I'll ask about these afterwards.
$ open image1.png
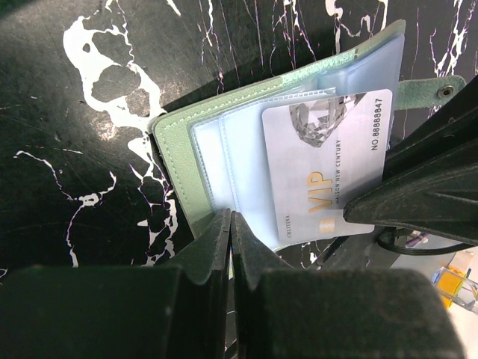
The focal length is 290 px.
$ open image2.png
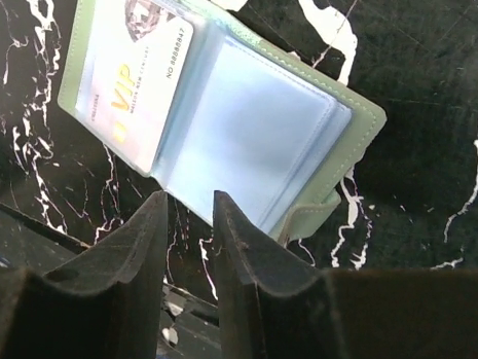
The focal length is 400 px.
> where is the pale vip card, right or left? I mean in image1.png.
Right.
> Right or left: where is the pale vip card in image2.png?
Left.
